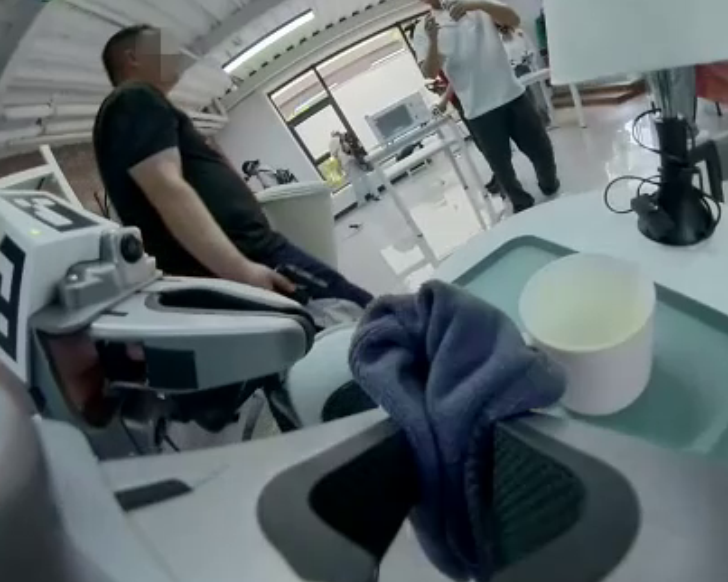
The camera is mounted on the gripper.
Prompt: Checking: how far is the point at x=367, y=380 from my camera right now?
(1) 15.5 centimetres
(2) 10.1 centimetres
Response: 2

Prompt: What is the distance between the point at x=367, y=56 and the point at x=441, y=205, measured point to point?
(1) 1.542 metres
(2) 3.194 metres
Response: 2

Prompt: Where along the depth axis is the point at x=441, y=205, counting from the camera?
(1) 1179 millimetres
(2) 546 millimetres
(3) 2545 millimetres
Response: 3

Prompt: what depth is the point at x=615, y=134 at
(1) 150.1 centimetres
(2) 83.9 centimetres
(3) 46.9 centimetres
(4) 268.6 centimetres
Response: 1

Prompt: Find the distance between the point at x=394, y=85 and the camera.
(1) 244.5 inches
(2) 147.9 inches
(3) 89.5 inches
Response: 2

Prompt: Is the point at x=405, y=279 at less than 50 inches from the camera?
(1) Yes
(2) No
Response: 2

